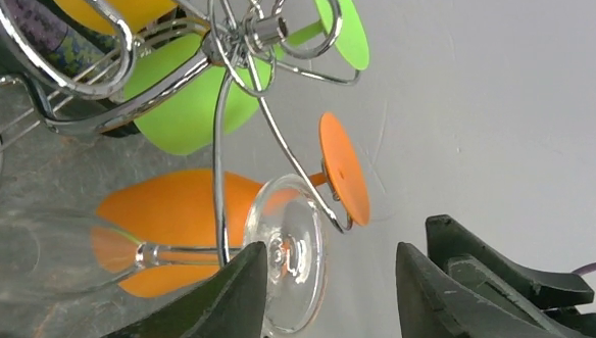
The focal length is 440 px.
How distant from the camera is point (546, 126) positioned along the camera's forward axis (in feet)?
1.794

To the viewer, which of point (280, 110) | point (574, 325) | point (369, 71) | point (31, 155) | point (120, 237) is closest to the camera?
point (574, 325)

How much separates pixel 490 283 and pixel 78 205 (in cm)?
43.8

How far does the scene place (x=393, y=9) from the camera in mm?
630

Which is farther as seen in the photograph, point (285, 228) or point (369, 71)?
point (369, 71)

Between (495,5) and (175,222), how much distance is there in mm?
507

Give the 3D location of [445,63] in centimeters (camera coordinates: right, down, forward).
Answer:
(20.4, -14.5, 60.1)

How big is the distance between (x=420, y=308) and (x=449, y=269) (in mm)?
106

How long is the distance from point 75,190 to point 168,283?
25.3 cm

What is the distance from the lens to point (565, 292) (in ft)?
0.797

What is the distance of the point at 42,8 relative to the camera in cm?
41.9

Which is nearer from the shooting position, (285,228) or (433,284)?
(433,284)

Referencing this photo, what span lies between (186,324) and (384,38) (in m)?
0.613

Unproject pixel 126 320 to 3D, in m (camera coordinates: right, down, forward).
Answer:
(-0.198, 0.175, 0.518)

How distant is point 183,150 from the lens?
352mm

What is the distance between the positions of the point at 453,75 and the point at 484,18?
0.264 feet

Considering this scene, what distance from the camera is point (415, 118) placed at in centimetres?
62.4

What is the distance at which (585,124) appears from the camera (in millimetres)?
526

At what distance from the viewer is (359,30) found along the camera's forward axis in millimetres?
324

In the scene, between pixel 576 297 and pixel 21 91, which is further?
pixel 21 91

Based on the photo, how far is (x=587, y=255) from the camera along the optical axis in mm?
532

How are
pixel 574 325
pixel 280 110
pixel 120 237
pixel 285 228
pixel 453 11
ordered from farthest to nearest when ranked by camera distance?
pixel 280 110
pixel 453 11
pixel 120 237
pixel 574 325
pixel 285 228

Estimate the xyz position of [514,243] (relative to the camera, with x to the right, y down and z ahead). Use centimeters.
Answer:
(29.7, 10.1, 57.1)
